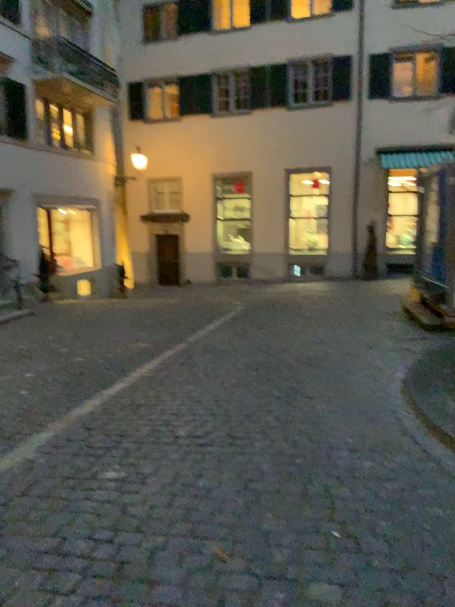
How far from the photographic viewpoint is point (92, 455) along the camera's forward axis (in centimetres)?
332

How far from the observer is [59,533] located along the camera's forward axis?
7.93 ft

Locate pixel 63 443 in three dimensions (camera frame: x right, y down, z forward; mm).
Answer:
(-1140, 1027, 3541)

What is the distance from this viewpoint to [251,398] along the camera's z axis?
14.4 feet

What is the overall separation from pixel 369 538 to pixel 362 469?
70cm

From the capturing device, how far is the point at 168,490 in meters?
2.81

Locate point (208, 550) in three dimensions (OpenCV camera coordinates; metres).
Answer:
(-0.08, 1.13, 2.25)

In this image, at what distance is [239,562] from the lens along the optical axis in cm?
216

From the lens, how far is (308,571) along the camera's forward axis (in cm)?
210

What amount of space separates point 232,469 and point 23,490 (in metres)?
1.20

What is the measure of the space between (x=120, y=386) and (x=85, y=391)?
13.2 inches

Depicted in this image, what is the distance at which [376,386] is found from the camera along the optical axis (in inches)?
178

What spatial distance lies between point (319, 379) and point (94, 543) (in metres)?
2.93

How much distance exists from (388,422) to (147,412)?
1891mm

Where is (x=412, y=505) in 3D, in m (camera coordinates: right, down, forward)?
(0.96, 1.07, 2.60)

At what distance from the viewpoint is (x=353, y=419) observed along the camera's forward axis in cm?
379

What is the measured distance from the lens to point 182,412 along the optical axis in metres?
4.10
